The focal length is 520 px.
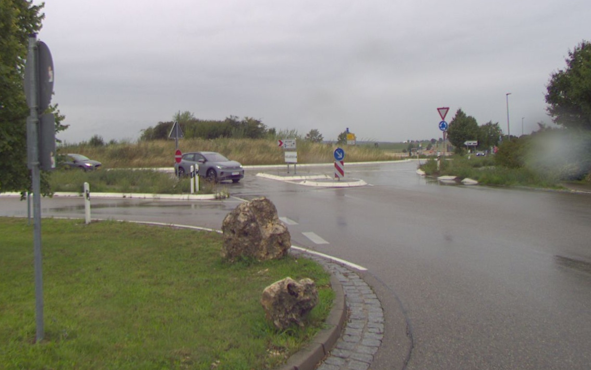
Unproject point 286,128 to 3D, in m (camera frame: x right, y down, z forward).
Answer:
(-1.17, -6.26, 59.93)

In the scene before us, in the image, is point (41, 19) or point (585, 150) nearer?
point (41, 19)

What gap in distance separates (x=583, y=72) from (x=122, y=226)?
26080mm

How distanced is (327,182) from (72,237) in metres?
15.0

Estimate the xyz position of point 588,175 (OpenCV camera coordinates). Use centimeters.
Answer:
(1308, -50, 2582)

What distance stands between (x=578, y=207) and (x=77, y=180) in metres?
18.8

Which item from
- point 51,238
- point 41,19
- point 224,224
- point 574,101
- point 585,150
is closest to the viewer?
point 224,224

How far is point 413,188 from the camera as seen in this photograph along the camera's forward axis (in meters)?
21.8

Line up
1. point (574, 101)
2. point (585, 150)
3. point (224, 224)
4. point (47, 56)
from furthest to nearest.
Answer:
point (574, 101)
point (585, 150)
point (224, 224)
point (47, 56)

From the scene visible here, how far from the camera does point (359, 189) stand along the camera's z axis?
21.6m

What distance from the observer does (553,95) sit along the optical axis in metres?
30.2

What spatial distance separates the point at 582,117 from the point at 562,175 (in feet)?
12.9

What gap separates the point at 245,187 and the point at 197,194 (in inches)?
148

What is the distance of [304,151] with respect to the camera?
149 feet

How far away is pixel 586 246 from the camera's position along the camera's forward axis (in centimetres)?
891

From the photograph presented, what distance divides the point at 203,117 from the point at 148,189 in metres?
36.2

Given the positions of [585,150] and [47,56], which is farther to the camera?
[585,150]

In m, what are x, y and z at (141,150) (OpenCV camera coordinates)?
(-13.22, -2.78, 43.01)

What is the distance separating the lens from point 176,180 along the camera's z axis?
75.2 ft

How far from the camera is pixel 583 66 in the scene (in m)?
28.9

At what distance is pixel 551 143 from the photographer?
28399mm

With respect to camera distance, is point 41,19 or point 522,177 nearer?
point 41,19

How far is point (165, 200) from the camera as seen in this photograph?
2094 centimetres
